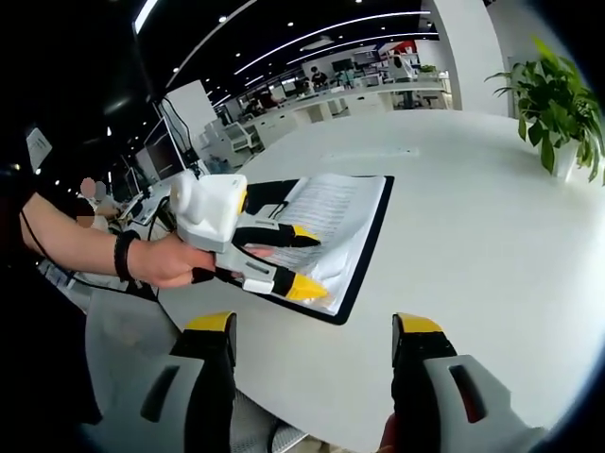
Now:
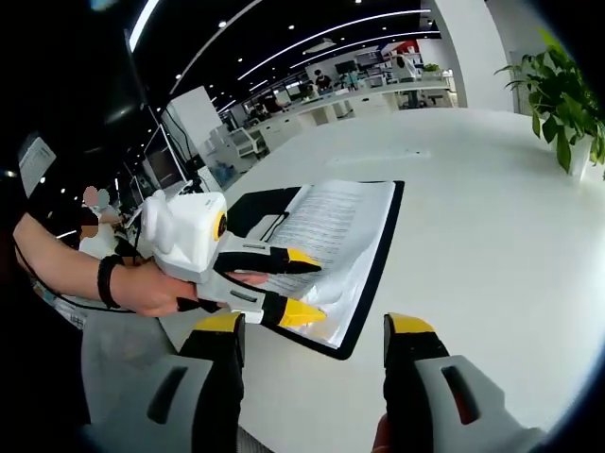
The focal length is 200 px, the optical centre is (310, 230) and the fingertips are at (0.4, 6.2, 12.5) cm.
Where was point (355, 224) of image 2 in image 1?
[350, 212]
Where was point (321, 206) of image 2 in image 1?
[318, 196]
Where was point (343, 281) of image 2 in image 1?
[340, 259]
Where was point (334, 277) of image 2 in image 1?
[332, 255]
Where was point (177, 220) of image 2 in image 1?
[208, 194]
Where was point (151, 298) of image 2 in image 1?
[170, 268]
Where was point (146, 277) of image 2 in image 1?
[166, 249]
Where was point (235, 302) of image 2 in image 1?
[250, 272]
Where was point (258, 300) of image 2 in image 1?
[270, 272]
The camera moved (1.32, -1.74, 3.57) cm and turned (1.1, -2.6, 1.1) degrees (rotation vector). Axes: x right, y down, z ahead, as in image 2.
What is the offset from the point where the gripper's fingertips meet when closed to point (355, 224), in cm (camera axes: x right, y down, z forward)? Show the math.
In image 1: (350, 212)
Lens distortion: small
Corrected for the turn = (350, 212) rotated by (-1.1, 2.6, -1.1) degrees = (359, 215)
Disparity in y = 215 - 224 = -9 px, too small to triangulate
Depth by eye: about 29.9 cm
Right of the camera: about 6.9 cm
Down from the camera: about -1.0 cm
Offset = (right, down, depth) - fingertips = (6.9, -1.0, 29.9) - (0.4, 6.2, 12.5) = (6.5, -7.2, 17.4) cm
Would the fingertips close on that exact spot? no
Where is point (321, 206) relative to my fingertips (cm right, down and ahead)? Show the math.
In image 1: (318, 196)
Lens distortion: small
Corrected for the turn = (318, 196) rotated by (-1.1, 2.6, -1.1) degrees = (326, 200)
Disparity in y = 200 - 206 = -6 px, too small to triangulate
Depth by eye: about 36.0 cm
Right of the camera: about 2.1 cm
Down from the camera: about -4.5 cm
Offset = (right, down, depth) - fingertips = (2.1, -4.5, 36.0) - (0.4, 6.2, 12.5) = (1.7, -10.7, 23.5) cm
Would the fingertips close on that exact spot? no
